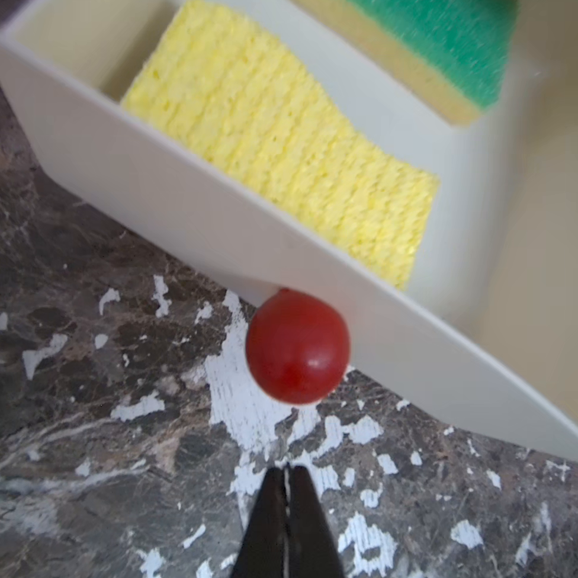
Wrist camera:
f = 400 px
Input: I'd like to know the width of the red knob. Use mm. Leave out the unit.
Output: 29
Input: Estimate the camera's range to the yellow sponge. Use mm. Leave out the unit.
Output: 135
